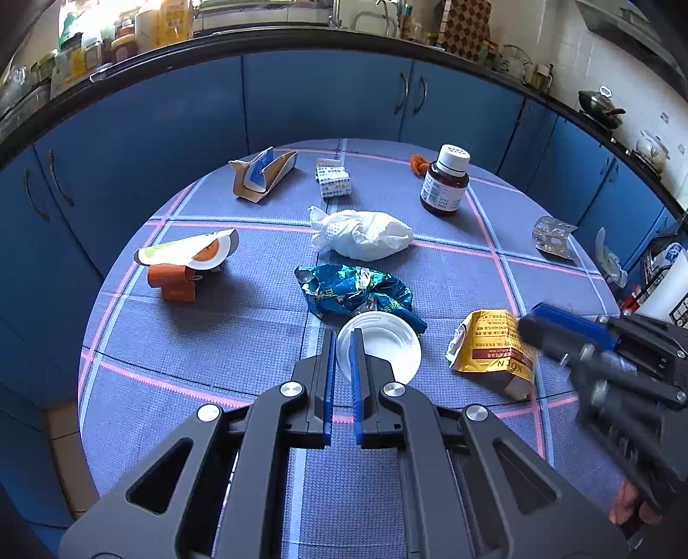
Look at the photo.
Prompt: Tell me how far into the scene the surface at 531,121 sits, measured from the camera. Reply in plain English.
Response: Measured from the camera, the surface at 531,121 is 87.0 cm away.

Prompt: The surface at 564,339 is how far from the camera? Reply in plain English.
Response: The estimated depth of the surface at 564,339 from the camera is 9.5 cm.

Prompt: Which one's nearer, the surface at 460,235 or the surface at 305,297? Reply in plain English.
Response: In this photo, of the surface at 460,235 and the surface at 305,297, the one closer to the camera is the surface at 305,297.

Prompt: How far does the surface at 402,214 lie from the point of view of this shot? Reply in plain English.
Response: The depth at the surface at 402,214 is 25.6 cm.

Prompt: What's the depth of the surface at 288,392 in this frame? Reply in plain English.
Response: Looking through the camera, the surface at 288,392 is about 7.7 cm away.

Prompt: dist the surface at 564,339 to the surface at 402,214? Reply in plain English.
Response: The real-world distance between the surface at 564,339 and the surface at 402,214 is approximately 19.3 cm.

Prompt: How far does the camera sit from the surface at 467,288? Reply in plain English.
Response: The range from the camera to the surface at 467,288 is 20.3 cm.

